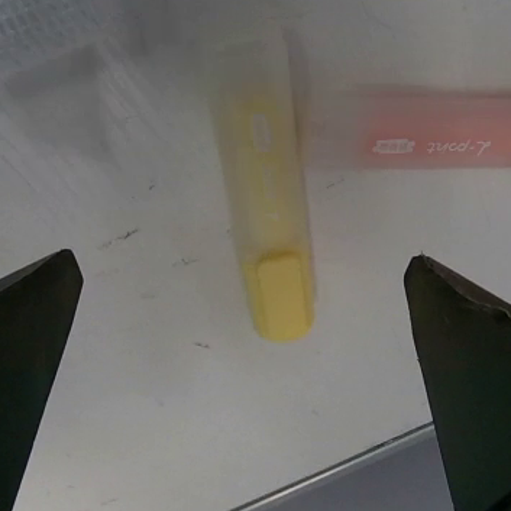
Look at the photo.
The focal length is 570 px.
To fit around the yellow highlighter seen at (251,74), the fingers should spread 2.5 cm.
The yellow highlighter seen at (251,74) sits 16.5 cm from the camera.
